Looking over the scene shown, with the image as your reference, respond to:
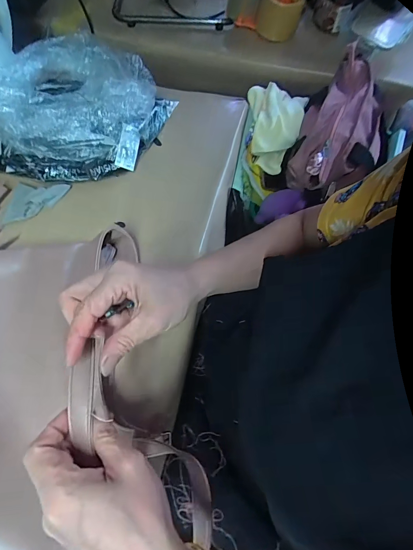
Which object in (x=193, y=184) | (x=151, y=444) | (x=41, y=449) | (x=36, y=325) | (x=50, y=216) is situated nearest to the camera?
(x=41, y=449)

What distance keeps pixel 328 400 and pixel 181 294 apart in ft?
0.479

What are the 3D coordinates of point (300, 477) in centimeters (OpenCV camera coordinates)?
(7.5, 16.0, 25.6)

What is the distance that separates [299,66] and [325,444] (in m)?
0.750

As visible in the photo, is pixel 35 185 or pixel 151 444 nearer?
pixel 151 444

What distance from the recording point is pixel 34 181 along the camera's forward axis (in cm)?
54.1

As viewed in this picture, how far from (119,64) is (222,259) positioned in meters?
0.425

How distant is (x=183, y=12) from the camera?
2.626 ft

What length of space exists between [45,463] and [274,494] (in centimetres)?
19.3

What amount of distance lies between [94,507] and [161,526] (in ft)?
0.149

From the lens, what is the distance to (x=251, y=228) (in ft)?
2.576

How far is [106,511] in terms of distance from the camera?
0.206 metres

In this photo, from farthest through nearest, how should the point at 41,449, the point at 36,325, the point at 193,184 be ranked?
the point at 193,184 > the point at 36,325 > the point at 41,449

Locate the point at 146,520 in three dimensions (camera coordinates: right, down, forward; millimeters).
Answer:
(-38, 158, 208)

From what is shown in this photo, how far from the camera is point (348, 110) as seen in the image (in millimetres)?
572

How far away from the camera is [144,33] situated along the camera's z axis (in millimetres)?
749

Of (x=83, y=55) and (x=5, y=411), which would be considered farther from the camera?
(x=83, y=55)

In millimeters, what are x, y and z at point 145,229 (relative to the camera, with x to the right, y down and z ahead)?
(-113, -85, 601)

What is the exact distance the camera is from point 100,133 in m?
0.495

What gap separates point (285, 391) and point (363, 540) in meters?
0.109

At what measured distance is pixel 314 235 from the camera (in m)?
0.391

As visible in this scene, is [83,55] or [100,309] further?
[83,55]

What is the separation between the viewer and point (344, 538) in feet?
0.698
